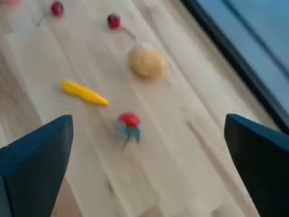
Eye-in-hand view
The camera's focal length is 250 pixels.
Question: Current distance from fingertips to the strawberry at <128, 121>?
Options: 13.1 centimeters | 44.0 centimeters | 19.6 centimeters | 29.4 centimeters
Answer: 19.6 centimeters

